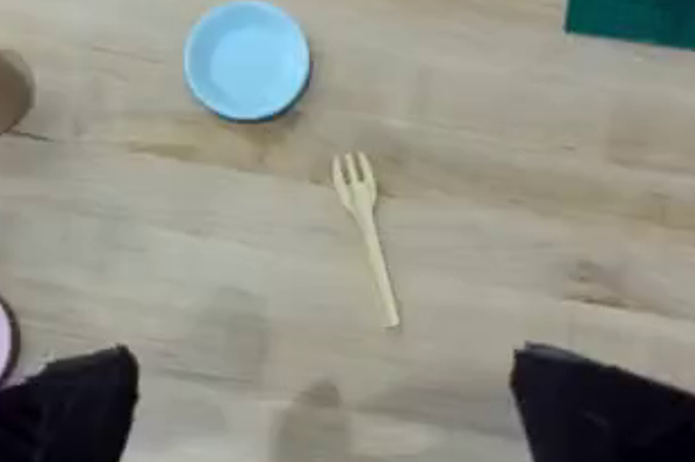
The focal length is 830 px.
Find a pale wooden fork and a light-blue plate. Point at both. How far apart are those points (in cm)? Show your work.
Pale wooden fork: at (357, 188), depth: about 51.6 cm
Light-blue plate: at (247, 50), depth: about 52.8 cm
Offset in the image plane: about 11.4 cm
Depth offset = 52.8 - 51.6 = 1.2 cm
Straight-line distance = sqrt(offset in the image plane^2 + depth offset^2) = sqrt(11.4^2 + 1.2^2) = 11.5 cm
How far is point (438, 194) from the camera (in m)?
0.522
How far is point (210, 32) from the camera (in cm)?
52.6
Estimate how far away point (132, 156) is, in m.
0.524
